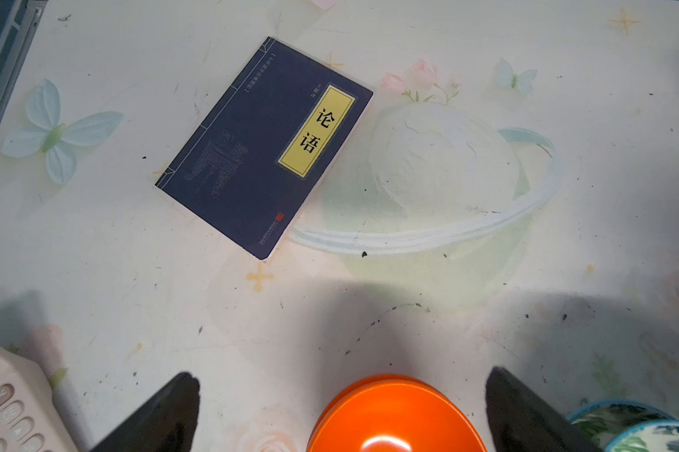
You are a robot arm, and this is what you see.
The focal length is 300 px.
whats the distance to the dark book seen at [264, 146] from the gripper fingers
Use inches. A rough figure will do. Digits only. 9
